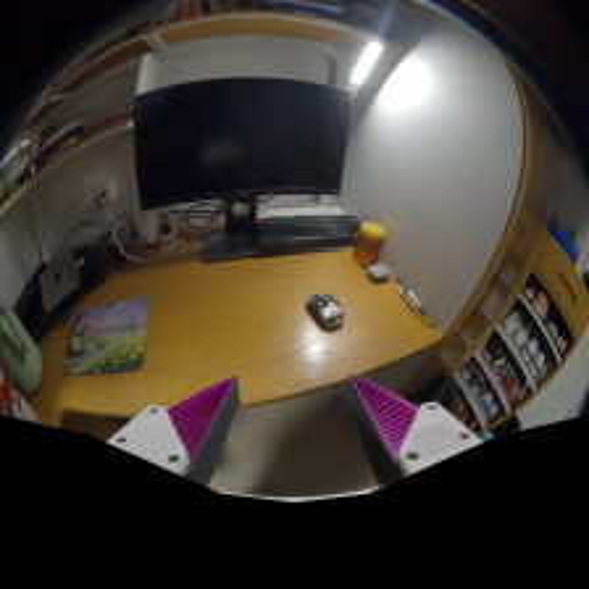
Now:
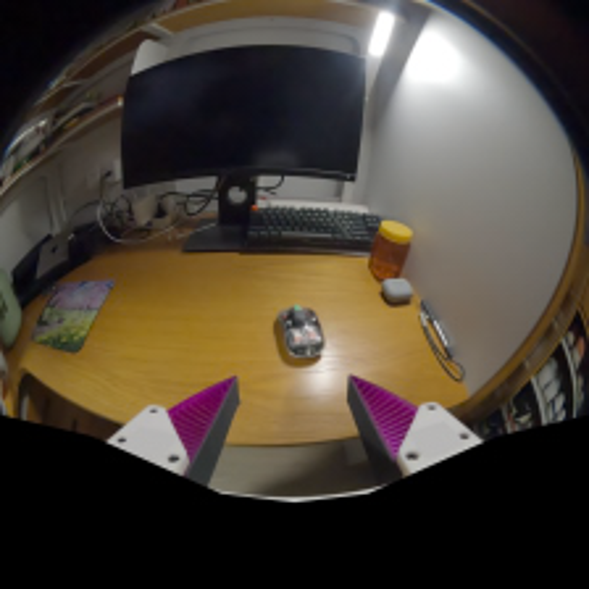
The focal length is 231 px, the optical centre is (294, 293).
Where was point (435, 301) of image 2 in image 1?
[406, 275]
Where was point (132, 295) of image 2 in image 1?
[176, 306]
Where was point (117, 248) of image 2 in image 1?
[131, 267]
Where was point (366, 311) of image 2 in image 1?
[361, 290]
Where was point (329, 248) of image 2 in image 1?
[322, 246]
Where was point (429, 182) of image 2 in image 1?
[396, 192]
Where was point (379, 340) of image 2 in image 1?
[374, 308]
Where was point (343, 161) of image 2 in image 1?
[330, 178]
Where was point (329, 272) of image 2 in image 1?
[327, 265]
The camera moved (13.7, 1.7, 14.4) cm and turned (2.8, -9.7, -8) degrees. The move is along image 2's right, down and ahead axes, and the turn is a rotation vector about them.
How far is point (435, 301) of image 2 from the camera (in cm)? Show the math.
Match in image 1: (406, 275)
Lens distortion: too large to triangulate
Estimated depth ≈ 39.4 cm
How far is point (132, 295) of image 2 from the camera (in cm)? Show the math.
Match in image 1: (176, 306)
Lens distortion: too large to triangulate
Estimated depth ≈ 38.7 cm
